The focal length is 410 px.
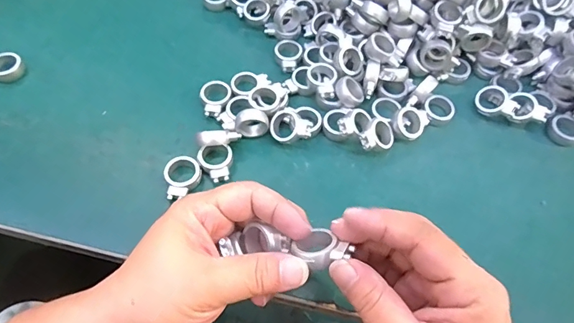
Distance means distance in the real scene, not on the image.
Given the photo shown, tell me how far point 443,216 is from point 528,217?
0.206 feet

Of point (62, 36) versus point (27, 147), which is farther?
point (62, 36)

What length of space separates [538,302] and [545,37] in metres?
0.217

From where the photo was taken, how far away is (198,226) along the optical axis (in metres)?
0.220

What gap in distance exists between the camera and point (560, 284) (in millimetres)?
279

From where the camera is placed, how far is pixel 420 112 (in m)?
0.332

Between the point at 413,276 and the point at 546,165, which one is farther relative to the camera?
the point at 546,165

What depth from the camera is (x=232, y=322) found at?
641 millimetres

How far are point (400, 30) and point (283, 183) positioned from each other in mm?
174

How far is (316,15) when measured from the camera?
38.4cm

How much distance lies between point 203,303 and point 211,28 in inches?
11.07

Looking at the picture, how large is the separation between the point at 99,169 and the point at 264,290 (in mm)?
174

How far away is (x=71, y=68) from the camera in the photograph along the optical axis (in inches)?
14.08

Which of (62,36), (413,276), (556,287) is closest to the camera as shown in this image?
(413,276)

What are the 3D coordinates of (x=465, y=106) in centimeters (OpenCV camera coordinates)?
(15.5, -4.8, 35.1)

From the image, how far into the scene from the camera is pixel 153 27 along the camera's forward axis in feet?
1.295

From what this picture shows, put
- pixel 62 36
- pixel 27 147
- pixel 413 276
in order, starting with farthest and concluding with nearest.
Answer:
1. pixel 62 36
2. pixel 27 147
3. pixel 413 276

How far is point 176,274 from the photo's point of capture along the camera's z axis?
0.674 ft

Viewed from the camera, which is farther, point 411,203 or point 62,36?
point 62,36

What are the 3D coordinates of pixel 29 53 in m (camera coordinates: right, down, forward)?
(-0.227, -0.095, 0.361)

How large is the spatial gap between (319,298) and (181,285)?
0.102 meters

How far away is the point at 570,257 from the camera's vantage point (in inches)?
11.43

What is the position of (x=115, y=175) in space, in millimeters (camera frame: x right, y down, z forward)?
(-129, 11, 310)
